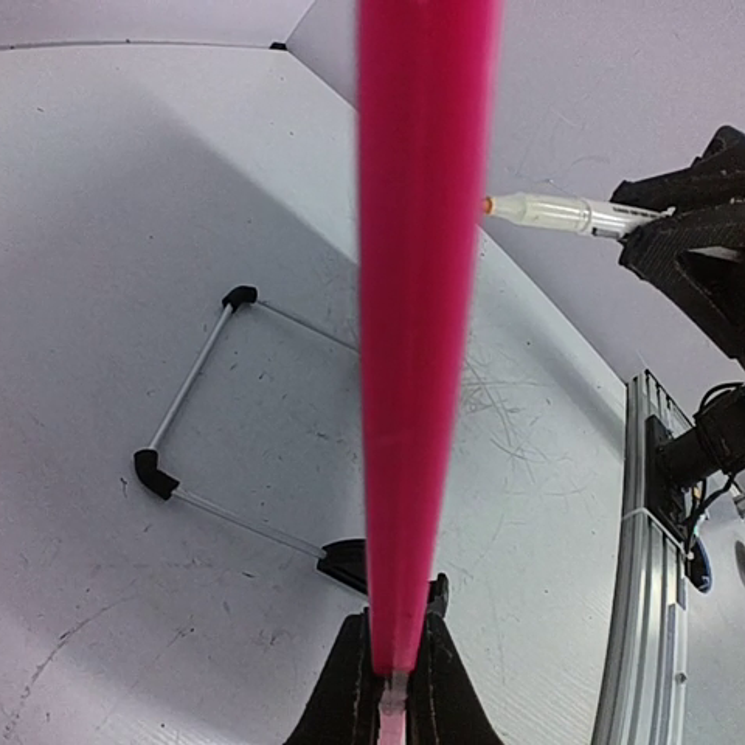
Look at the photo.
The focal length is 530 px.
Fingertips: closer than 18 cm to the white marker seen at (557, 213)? yes
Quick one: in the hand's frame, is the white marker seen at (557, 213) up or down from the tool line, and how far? 6.6 cm up
